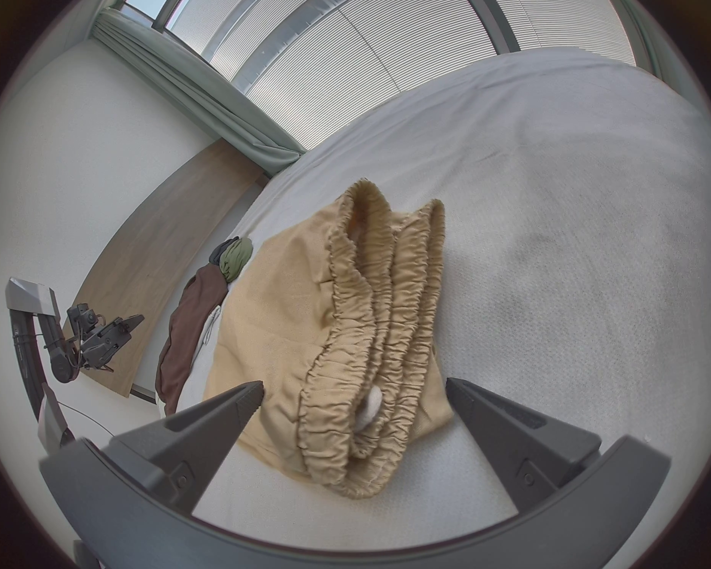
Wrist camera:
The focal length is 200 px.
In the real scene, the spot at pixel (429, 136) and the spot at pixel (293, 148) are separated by 115.4 centimetres, point to point.
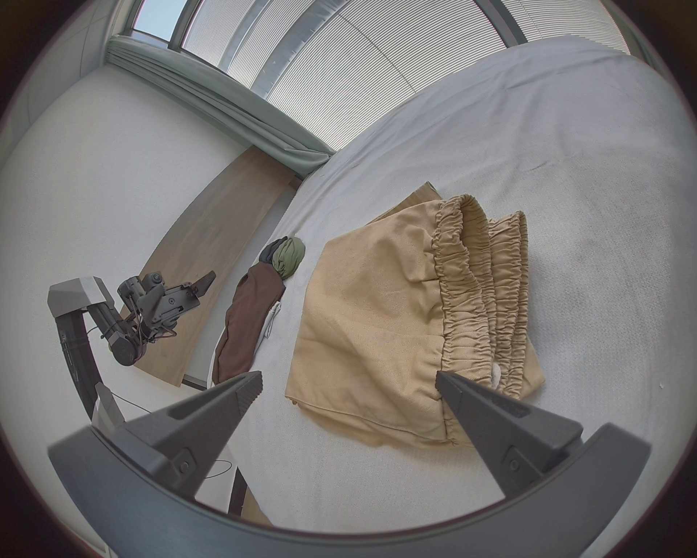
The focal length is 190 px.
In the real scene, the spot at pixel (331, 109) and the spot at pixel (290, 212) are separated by 69.9 centimetres, point to point.
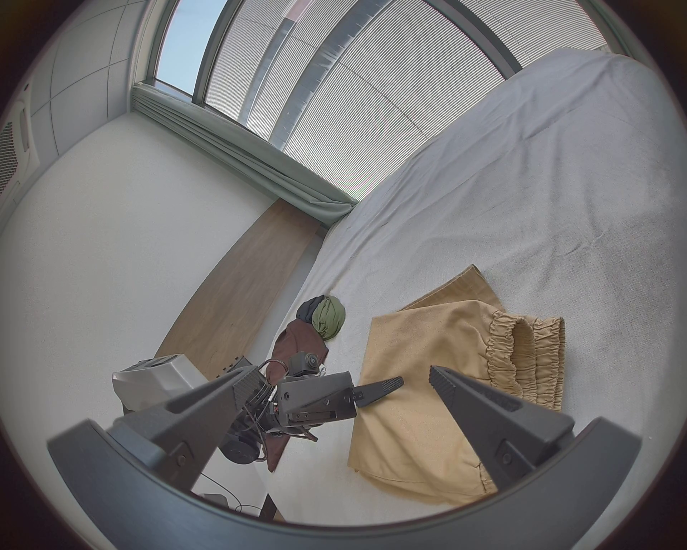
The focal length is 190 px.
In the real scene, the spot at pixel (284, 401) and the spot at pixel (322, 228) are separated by 138.8 centimetres, point to point.
